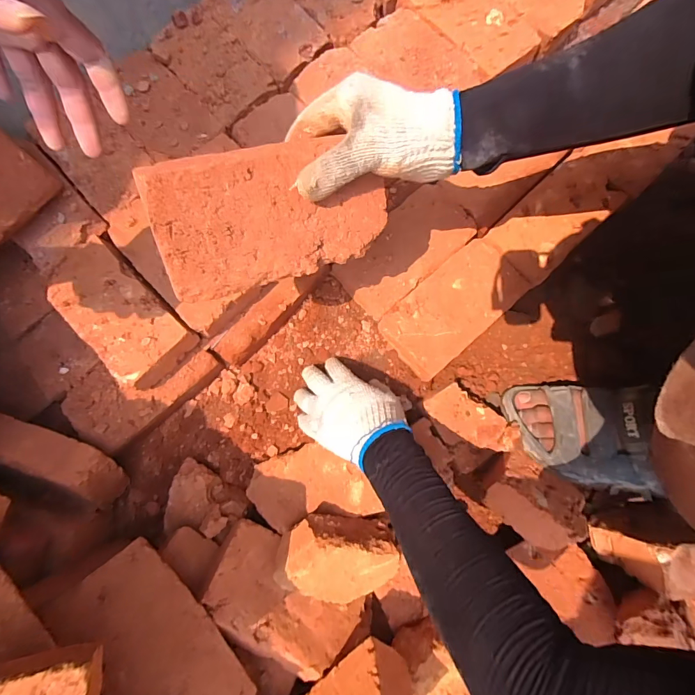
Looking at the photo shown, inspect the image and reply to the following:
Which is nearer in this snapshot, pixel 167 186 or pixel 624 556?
pixel 167 186

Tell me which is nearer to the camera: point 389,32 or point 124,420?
point 124,420

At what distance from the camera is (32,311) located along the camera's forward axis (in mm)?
571

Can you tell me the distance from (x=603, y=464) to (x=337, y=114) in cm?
46.7

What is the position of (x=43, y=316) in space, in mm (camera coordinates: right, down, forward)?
(-435, -44, 565)

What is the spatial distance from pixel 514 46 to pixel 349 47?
0.244 meters

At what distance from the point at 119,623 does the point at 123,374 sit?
267 millimetres

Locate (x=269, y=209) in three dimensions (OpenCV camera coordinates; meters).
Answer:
(-0.065, -0.115, 0.328)

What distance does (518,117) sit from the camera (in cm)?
30.9

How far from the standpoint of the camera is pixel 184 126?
0.561m

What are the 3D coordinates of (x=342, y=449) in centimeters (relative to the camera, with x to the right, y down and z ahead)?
(-0.6, 11.8, 45.7)

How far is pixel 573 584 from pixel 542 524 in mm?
95

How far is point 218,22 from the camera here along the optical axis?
59.6 cm

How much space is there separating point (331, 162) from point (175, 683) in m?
0.477

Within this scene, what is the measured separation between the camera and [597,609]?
0.439 metres

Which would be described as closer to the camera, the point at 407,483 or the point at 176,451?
the point at 407,483

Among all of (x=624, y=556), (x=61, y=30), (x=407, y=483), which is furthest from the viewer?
(x=624, y=556)

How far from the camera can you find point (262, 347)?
1.941ft

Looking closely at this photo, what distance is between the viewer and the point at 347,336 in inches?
23.44

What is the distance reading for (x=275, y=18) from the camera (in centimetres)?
59.4

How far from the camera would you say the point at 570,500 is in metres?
0.464

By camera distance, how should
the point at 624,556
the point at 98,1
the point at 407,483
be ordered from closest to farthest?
1. the point at 407,483
2. the point at 624,556
3. the point at 98,1

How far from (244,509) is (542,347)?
0.474 metres
